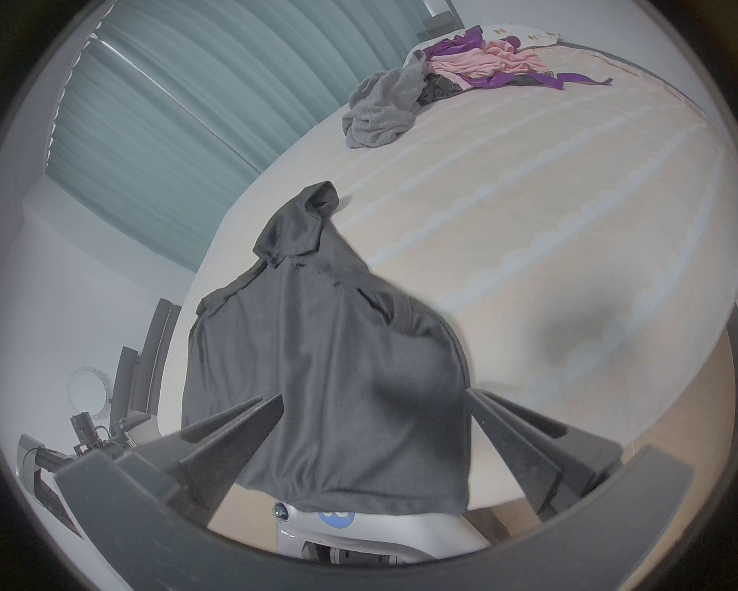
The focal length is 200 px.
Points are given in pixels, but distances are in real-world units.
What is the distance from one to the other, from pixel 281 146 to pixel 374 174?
4.860 ft

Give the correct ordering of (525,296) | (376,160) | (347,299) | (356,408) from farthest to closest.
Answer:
(376,160)
(347,299)
(356,408)
(525,296)

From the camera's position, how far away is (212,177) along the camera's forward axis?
122.2 centimetres

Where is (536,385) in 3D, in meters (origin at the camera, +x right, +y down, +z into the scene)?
(0.097, 0.052, 0.087)

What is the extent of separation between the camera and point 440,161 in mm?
205

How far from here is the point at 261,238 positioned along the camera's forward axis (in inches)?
11.45

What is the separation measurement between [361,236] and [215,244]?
101.2 cm

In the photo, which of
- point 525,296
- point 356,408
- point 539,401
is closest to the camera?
point 539,401

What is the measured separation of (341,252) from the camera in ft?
0.699

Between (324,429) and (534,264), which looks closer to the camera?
(534,264)

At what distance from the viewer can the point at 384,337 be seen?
0.152 meters

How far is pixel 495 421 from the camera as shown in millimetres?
61

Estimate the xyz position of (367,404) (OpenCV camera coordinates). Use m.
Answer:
(-0.001, 0.079, 0.134)

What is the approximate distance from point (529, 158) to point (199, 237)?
8.143ft

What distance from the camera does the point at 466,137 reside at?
0.199 metres

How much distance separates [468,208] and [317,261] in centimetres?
17.1

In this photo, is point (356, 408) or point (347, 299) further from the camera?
point (347, 299)

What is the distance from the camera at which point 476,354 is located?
114mm

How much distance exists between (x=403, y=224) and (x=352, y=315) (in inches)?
4.04

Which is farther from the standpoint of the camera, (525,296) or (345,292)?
(345,292)

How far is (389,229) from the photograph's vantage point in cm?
20.1

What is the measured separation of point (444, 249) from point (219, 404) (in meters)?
0.366

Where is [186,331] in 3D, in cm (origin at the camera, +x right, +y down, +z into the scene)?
(-62.5, 12.1, 53.2)
